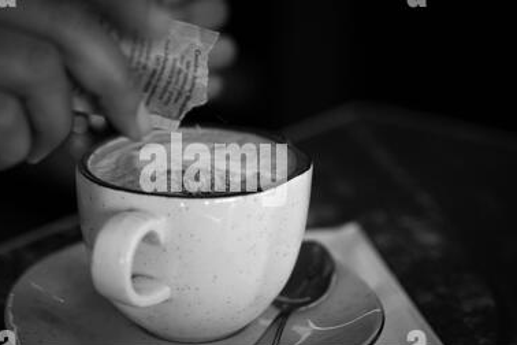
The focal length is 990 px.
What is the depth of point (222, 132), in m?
0.43
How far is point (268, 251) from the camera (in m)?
0.38
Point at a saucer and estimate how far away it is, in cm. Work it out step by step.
Location: (99, 323)
Opposite edges: (6, 307), (383, 321)
Size in pixels = √((383 − 6)² + (321 − 307)²) = 377 px
Physical size ≈ 15.5 cm
Depth = focal length × physical size / size in pixels = 990 × 15.5 / 377 = 40.7 cm
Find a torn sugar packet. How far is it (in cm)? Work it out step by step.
Location: (167, 73)
Opposite edges: (88, 112), (218, 34)
Size in pixels = √((218 − 88)² + (112 − 34)²) = 152 px
Physical size ≈ 6.0 cm
Depth = focal length × physical size / size in pixels = 990 × 6.0 / 152 = 39.1 cm
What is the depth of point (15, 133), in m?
0.36
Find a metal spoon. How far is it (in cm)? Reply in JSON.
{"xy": [301, 288], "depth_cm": 42.3}
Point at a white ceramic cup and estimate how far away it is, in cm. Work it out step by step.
Location: (192, 251)
Opposite edges: (90, 253), (298, 248)
Size in pixels = √((298 − 90)² + (253 − 248)²) = 208 px
Physical size ≈ 7.8 cm
Depth = focal length × physical size / size in pixels = 990 × 7.8 / 208 = 37.1 cm
